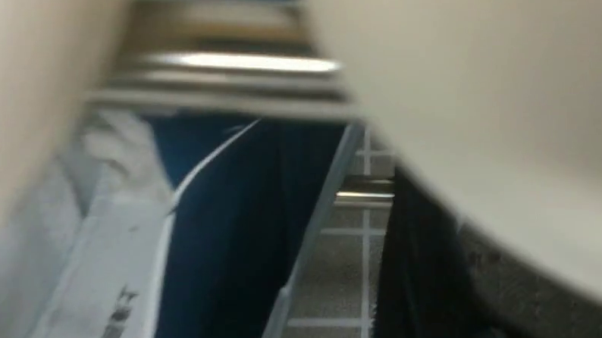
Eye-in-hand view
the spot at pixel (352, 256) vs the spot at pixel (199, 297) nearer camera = spot at pixel (199, 297)
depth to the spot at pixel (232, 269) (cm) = 15
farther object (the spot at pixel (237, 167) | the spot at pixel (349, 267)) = spot at pixel (349, 267)
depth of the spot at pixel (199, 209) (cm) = 15
